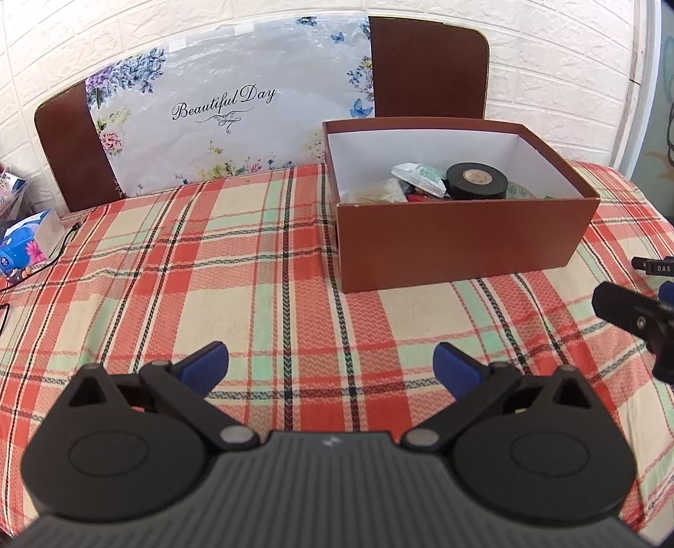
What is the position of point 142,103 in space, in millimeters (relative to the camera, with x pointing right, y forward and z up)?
(-299, 389, 273)

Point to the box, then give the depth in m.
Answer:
(462, 236), 0.253 m

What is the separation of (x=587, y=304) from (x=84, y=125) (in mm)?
786

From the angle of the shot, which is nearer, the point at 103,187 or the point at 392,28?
the point at 392,28

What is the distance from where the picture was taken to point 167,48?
0.34 meters

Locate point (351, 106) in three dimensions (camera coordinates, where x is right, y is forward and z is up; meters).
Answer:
(0.037, 0.445, 0.263)

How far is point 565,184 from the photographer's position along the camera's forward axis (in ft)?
0.92

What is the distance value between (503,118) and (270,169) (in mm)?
456

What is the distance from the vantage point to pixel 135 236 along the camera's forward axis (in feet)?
1.29

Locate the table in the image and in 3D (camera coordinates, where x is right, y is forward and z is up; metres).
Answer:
(252, 273), at (-0.079, 0.325, 0.000)

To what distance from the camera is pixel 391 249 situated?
26.2 cm

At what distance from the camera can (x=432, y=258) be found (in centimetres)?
27.3

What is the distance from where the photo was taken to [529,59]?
0.40m

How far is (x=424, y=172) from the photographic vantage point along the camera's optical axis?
34.2 cm

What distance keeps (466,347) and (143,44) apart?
60.4cm

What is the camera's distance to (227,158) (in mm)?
486

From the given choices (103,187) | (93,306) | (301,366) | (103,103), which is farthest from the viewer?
(103,187)

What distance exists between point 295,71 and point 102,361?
45.5 centimetres

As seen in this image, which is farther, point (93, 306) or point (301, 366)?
point (93, 306)
